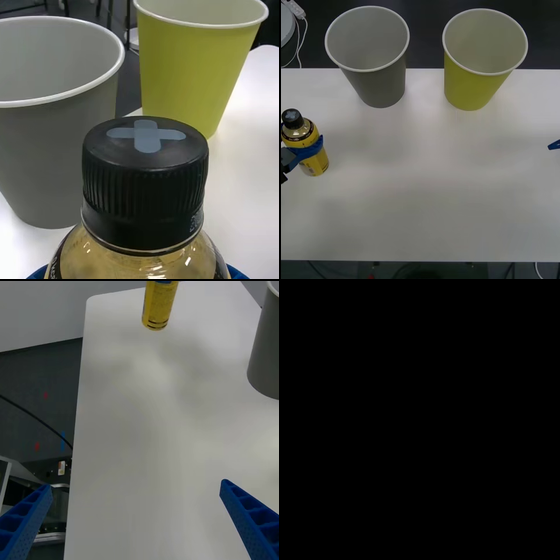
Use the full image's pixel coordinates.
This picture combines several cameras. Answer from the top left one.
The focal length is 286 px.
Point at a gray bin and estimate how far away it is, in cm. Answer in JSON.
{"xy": [34, 116], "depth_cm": 24.7}
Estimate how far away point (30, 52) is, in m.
0.39
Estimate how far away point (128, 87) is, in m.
2.13
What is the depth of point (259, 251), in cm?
40.0
